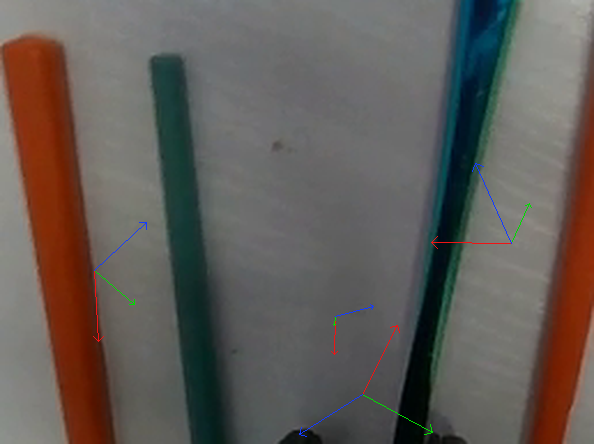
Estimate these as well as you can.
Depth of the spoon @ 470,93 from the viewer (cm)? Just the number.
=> 12.6
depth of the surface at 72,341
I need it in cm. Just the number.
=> 14.4
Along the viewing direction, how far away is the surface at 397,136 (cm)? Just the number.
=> 13.0
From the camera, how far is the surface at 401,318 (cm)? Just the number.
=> 13.8
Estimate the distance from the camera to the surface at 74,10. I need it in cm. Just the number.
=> 13.2
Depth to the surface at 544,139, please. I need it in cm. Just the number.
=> 12.7
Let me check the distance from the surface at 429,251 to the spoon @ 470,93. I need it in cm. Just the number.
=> 2.4
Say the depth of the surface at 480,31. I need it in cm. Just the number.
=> 12.3
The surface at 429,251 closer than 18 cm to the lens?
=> Yes.
